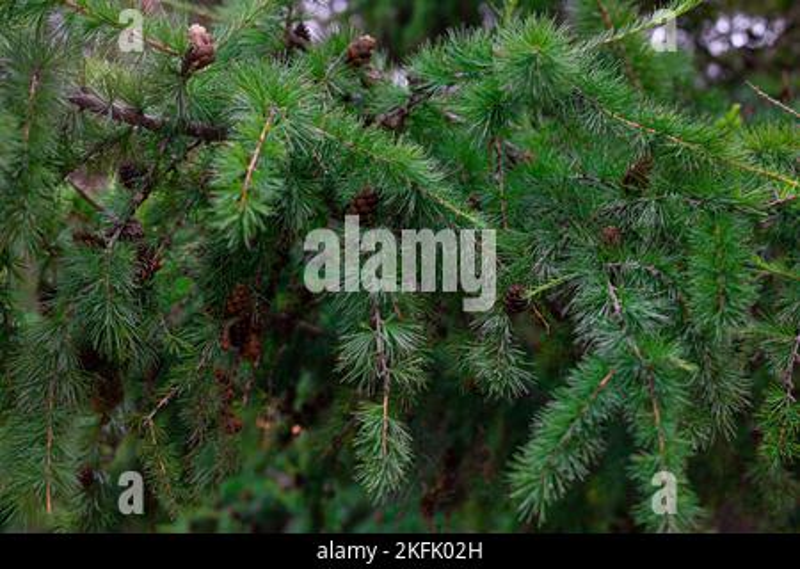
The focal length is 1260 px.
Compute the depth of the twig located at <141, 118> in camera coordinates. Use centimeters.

86.3 centimeters

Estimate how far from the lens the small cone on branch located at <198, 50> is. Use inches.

31.6 inches

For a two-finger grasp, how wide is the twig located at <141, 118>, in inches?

0.3 inches

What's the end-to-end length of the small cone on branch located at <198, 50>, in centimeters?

2.9 centimeters

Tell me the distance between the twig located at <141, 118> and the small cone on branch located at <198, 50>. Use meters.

0.086 meters

